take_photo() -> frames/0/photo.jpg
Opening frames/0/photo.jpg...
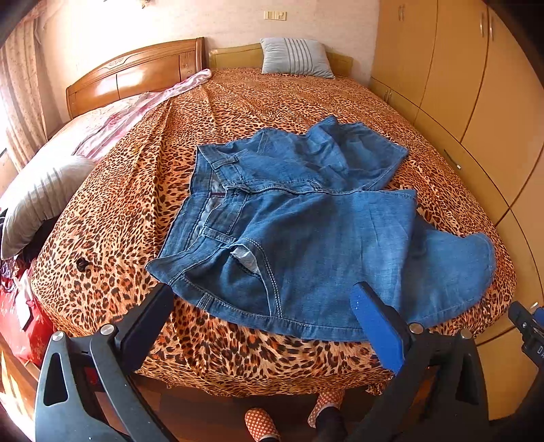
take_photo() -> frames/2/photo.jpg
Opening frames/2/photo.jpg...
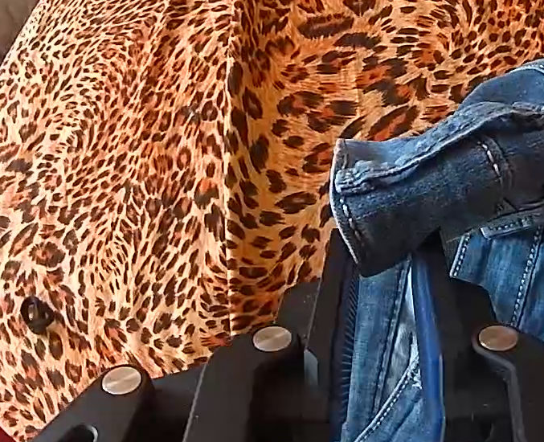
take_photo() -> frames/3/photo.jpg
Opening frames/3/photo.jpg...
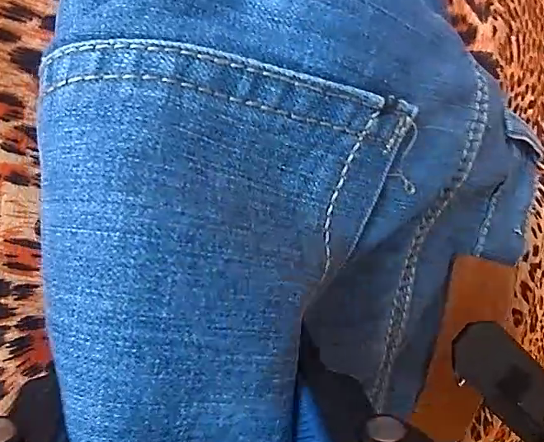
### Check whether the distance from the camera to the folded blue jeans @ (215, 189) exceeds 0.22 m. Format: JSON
{"value": false}

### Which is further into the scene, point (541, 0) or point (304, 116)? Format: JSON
{"value": "point (541, 0)"}

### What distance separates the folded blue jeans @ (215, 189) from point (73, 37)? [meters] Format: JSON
{"value_m": 0.038}

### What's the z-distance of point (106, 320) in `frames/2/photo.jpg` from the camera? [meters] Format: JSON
{"value_m": 0.293}

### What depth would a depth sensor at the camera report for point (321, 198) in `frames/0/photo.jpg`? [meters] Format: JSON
{"value_m": 0.330}

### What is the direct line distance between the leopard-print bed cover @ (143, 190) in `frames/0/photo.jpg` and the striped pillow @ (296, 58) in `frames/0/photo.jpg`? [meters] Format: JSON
{"value_m": 1.345}

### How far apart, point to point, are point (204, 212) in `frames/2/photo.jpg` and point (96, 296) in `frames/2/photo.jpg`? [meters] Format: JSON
{"value_m": 0.092}

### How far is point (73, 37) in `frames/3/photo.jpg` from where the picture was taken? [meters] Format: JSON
{"value_m": 0.082}

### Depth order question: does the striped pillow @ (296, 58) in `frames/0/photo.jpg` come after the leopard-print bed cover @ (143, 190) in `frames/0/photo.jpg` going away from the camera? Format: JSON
{"value": true}

